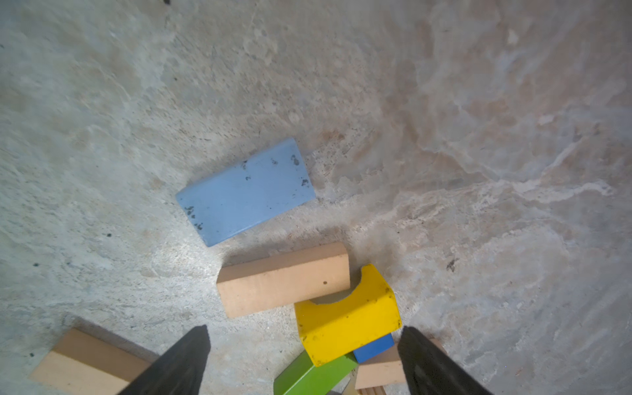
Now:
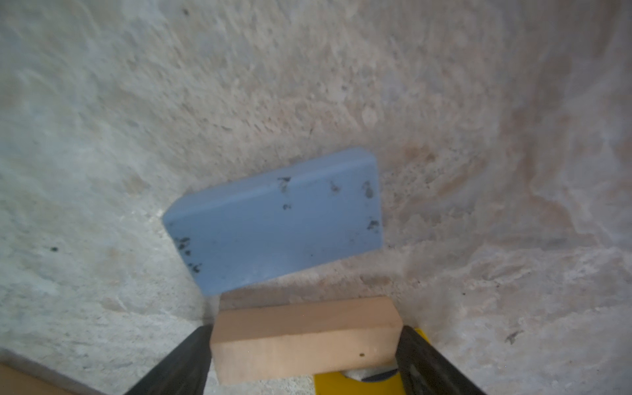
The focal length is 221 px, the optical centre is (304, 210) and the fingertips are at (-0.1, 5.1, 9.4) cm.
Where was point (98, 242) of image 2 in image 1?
[136, 226]
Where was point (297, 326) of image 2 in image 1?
[274, 266]
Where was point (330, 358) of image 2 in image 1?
[302, 288]
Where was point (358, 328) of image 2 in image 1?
[316, 260]
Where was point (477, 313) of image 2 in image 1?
[415, 247]
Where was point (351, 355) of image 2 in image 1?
[317, 283]
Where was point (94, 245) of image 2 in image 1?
[133, 228]
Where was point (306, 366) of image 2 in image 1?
[287, 297]
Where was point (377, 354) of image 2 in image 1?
[336, 281]
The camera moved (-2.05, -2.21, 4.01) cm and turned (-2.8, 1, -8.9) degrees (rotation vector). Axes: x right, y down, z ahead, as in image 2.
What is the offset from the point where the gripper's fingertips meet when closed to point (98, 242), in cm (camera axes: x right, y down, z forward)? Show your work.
In image 1: (136, 226)
Lens distortion: small
Corrected for the turn = (136, 226) rotated by (2.8, -1, 8.9) degrees = (130, 189)
Disparity in y = 189 - 242 = -53 px
Pixels from centre = 189 - 210 = -21 px
Depth = (focal length * move down - pixels from centre * move ahead) / disparity = (221 * (-2.21) - (-21) * 4.01) / (-53) = (-488.41 - (-84.21)) / (-53) = -404.2 / (-53) = 7.6 cm
Right of the camera = (x - centre x) * depth / focal length = (98 - 304) * 7.6 / 221 = -7.1 cm
Down from the camera = (y - centre y) * depth / focal length = (242 - 210) * 7.6 / 221 = 1.1 cm
From the fingertips = (right, down, depth) - fingertips = (-7.1, 1.1, 7.6) - (-0.1, 5.1, 9.4) = (-7.0, -4.0, -1.8) cm
Would closing now pinch that exact spot? no
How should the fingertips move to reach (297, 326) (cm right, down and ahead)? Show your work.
In image 1: (274, 266)
Lens distortion: small
Corrected for the turn = (274, 266) rotated by (2.8, -1, 8.9) degrees = (263, 249)
Disparity in y = 249 - 326 = -77 px
Pixels from centre = 249 - 210 = 39 px
Depth = (focal length * move down - pixels from centre * move ahead) / disparity = (221 * (-2.21) - 39 * 4.01) / (-77) = (-488.41 - 156.39) / (-77) = -644.8 / (-77) = 8.4 cm
Right of the camera: about -0.3 cm
Down from the camera: about 4.1 cm
From the fingertips = (right, down, depth) - fingertips = (-0.3, 4.1, 8.4) - (-0.1, 5.1, 9.4) = (-0.2, -1.0, -1.0) cm
Would closing now pinch that exact spot? maybe
